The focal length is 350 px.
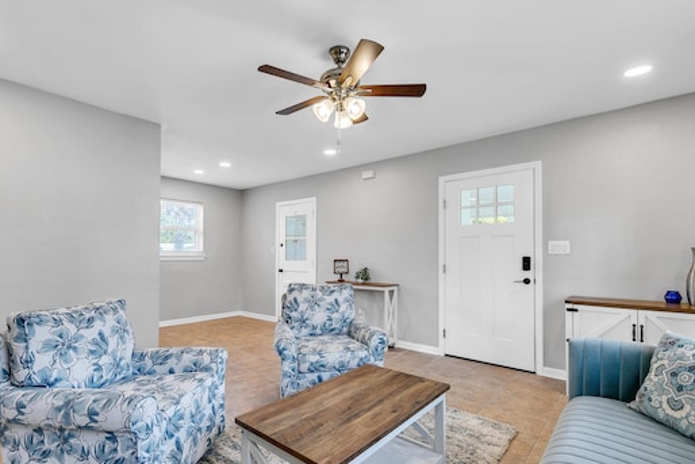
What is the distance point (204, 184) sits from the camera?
20.1 ft

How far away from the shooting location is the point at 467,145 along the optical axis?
4.15 metres

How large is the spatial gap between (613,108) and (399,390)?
3.20 m

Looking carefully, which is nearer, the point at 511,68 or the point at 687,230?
the point at 511,68

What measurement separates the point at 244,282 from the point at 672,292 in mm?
5890

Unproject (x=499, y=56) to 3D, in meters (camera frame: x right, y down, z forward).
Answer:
(0.98, -1.14, 2.43)

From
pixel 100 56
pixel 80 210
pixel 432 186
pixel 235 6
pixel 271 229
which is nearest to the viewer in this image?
pixel 235 6

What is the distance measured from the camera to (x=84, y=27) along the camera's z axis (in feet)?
6.49

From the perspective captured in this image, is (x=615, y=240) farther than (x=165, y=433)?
Yes

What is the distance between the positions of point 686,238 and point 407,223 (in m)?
2.48

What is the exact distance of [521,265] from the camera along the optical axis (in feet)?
12.3

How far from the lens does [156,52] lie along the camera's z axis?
7.34ft

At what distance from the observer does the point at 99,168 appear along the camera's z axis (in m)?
2.98

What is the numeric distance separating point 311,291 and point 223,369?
1.26 meters

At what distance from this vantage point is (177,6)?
185 centimetres

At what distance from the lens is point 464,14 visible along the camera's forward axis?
2.01m

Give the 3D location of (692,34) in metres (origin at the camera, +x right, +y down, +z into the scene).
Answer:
(2.03, -1.16, 2.30)

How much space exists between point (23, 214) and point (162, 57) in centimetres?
167

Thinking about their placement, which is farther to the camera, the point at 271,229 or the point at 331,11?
the point at 271,229

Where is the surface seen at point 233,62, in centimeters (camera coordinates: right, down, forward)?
(-80, -115, 239)

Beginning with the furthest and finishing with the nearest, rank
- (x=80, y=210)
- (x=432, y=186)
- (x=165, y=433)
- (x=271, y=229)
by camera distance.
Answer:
1. (x=271, y=229)
2. (x=432, y=186)
3. (x=80, y=210)
4. (x=165, y=433)

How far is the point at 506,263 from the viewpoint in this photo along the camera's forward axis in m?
3.82

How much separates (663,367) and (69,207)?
4.03 meters
